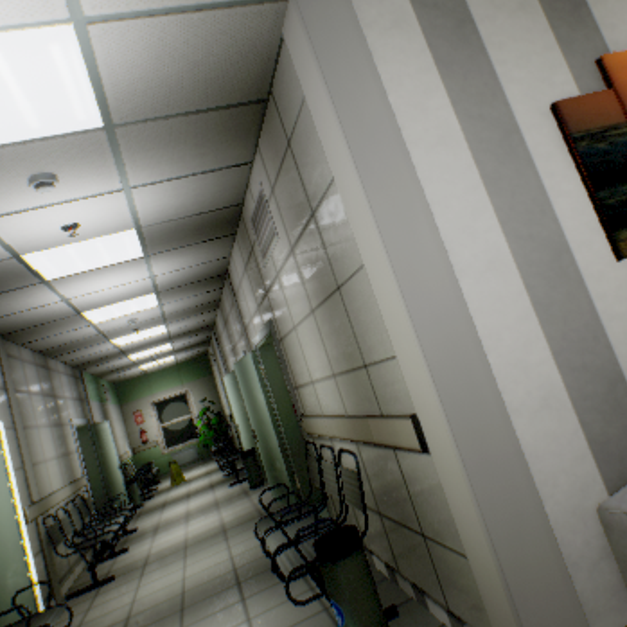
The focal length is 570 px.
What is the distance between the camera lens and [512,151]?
2.80 m

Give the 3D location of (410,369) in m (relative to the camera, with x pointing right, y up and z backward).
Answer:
(0.46, -0.24, -2.66)

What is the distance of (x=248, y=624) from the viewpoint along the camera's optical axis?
14.8 ft

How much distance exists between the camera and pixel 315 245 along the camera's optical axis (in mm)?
3673

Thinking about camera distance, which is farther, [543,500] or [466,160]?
[466,160]

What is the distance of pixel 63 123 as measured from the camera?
3.25 meters

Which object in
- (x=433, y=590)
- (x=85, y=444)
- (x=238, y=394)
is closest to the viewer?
(x=433, y=590)

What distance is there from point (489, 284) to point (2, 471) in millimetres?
6060

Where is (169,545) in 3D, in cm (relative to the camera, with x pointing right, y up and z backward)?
(-189, -307, -844)

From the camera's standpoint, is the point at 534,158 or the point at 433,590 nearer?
the point at 534,158

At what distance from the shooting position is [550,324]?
268cm

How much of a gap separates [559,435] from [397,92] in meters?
1.79

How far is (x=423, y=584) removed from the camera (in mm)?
3621

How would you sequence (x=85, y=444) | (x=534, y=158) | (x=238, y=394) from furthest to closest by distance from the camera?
(x=85, y=444), (x=238, y=394), (x=534, y=158)

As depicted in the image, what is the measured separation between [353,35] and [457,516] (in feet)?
7.63

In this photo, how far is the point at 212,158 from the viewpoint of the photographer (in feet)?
14.2

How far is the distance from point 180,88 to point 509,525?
2.79 metres

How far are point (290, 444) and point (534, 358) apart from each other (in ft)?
17.0

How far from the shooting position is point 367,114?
104 inches

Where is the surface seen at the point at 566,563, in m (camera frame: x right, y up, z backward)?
(1.09, -1.05, -2.51)

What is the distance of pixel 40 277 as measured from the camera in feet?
19.6

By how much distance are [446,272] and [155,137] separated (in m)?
2.22
